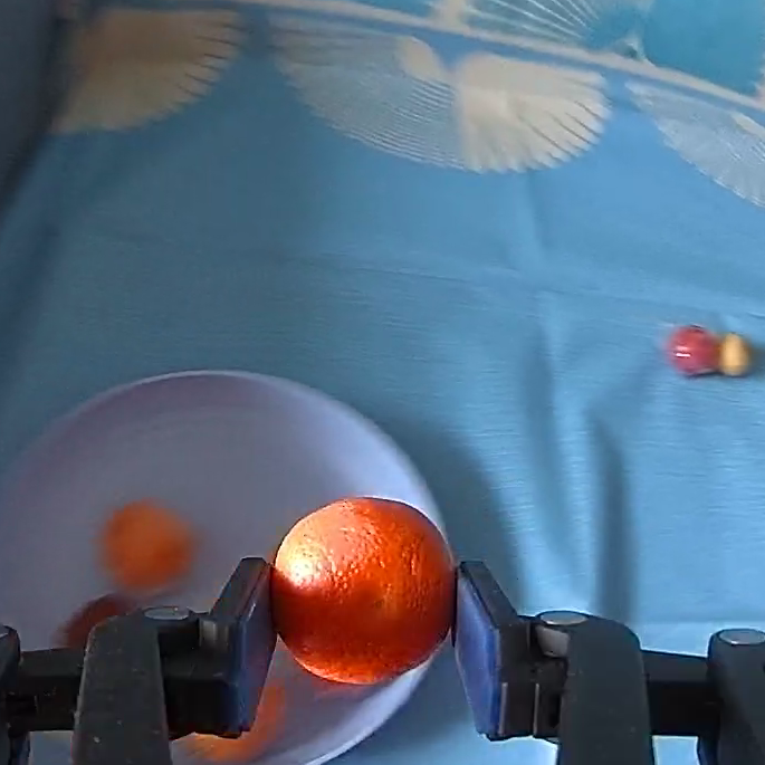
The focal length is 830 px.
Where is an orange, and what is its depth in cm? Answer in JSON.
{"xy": [364, 572], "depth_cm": 13.4}
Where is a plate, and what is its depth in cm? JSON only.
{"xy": [239, 451], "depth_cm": 38.7}
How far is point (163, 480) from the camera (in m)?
0.373
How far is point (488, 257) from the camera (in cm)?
50.8
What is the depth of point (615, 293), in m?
0.504
